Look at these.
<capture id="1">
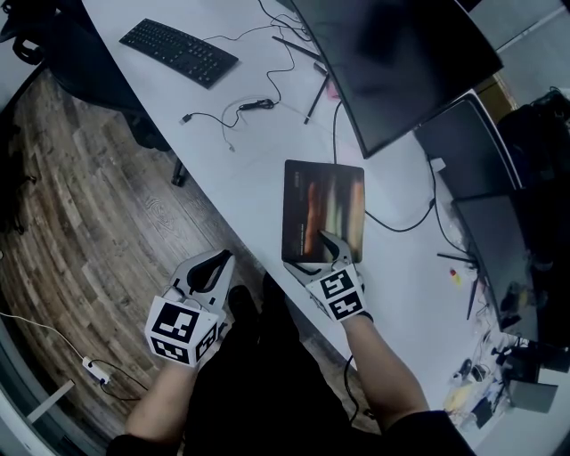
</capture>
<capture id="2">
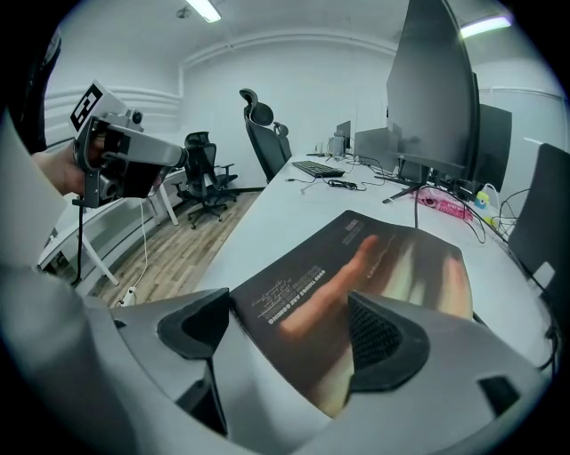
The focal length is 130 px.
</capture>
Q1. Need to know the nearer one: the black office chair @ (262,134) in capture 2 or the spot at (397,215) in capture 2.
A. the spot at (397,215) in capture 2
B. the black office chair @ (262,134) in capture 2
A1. A

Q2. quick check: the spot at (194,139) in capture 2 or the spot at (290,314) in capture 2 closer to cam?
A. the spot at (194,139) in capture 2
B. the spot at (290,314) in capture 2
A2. B

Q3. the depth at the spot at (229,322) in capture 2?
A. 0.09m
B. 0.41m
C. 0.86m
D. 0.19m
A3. A

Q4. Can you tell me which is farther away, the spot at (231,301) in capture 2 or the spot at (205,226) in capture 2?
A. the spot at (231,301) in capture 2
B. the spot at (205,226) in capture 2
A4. B

